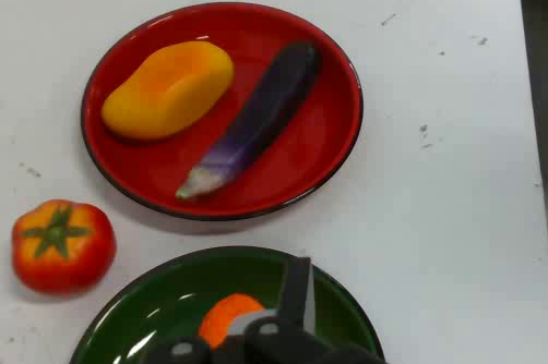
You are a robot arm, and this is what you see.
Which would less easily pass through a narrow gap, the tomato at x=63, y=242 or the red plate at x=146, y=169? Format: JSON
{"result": "the red plate"}
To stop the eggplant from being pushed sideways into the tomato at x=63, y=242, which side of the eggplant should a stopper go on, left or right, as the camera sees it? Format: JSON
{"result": "left"}
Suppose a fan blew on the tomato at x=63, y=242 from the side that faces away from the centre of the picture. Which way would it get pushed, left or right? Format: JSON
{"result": "right"}
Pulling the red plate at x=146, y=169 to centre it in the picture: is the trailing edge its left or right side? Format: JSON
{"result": "left"}
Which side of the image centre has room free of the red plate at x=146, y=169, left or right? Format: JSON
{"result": "right"}
